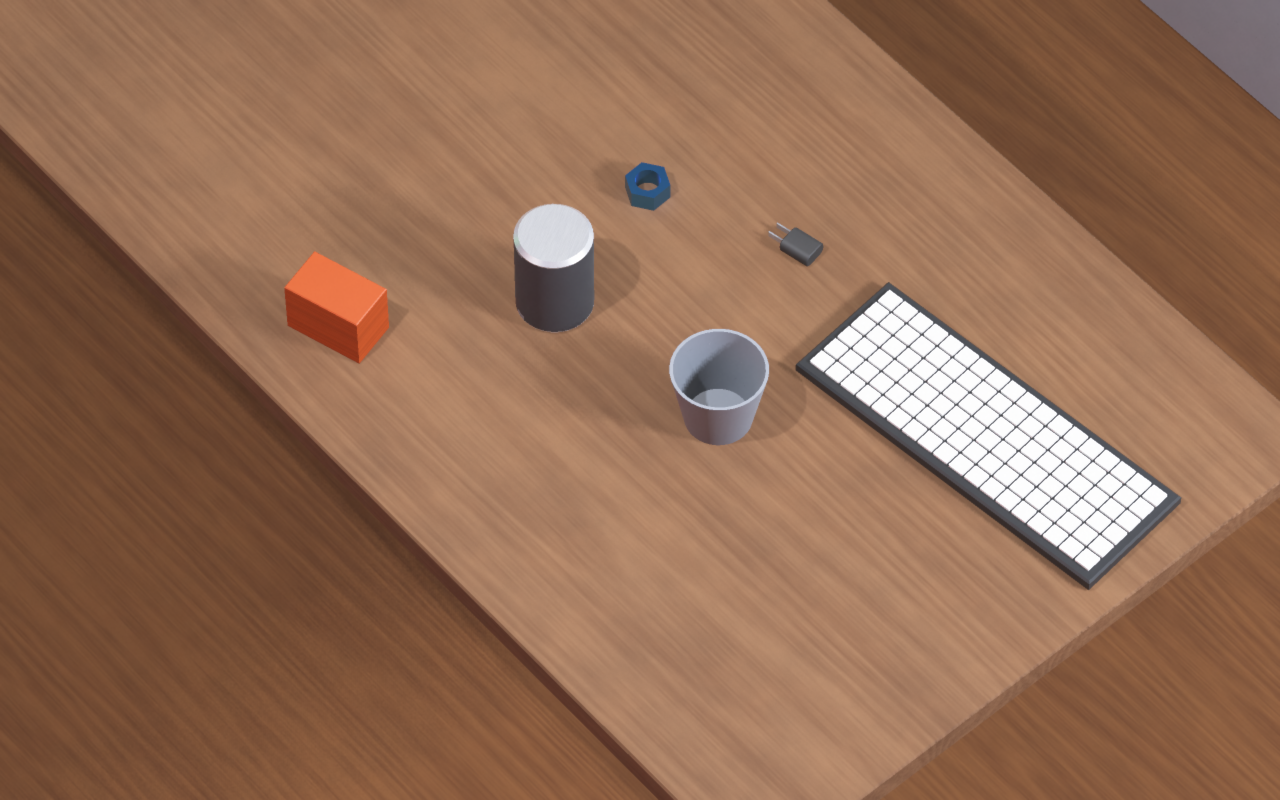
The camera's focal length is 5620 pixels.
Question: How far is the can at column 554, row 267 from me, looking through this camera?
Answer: 5.17 m

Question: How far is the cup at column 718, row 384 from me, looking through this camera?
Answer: 5.22 m

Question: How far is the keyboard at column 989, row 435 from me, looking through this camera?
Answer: 5.17 m

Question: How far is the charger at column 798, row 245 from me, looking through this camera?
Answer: 5.30 m

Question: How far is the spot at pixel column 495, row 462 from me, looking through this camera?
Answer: 5.18 m

